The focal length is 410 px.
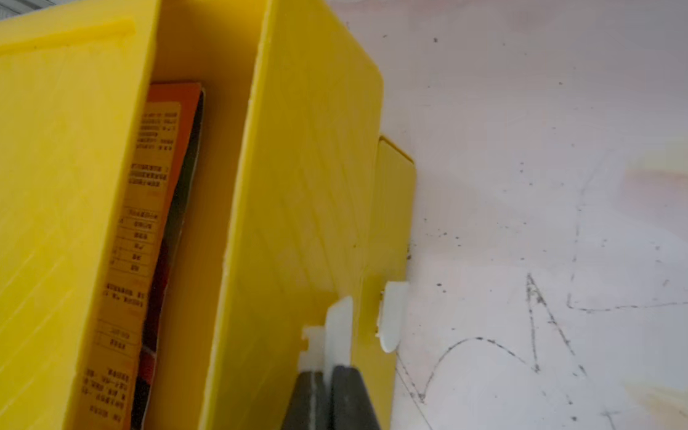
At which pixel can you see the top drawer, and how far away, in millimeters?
[300,151], 104 millimeters

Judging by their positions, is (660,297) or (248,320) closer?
(248,320)

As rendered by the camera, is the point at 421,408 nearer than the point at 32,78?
No

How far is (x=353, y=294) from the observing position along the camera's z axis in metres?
0.137

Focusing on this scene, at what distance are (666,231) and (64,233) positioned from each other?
274 millimetres

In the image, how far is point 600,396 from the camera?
0.786 ft

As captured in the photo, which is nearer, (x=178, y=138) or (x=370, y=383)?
(x=178, y=138)

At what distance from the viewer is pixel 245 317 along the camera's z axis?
0.295 feet

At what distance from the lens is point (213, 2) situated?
11.2 centimetres

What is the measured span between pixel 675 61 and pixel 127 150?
28.5 cm

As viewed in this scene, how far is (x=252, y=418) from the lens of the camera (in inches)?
3.73

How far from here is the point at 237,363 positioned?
3.53 inches

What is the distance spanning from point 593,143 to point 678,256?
0.068 m

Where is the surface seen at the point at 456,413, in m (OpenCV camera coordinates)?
(0.067, 0.109, 0.271)

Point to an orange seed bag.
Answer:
[146,243]

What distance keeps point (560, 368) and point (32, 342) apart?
0.819 ft

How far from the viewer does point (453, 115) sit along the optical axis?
29.0 cm

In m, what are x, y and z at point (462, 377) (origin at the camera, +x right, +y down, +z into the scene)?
(0.072, 0.090, 0.272)

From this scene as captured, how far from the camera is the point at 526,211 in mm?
264
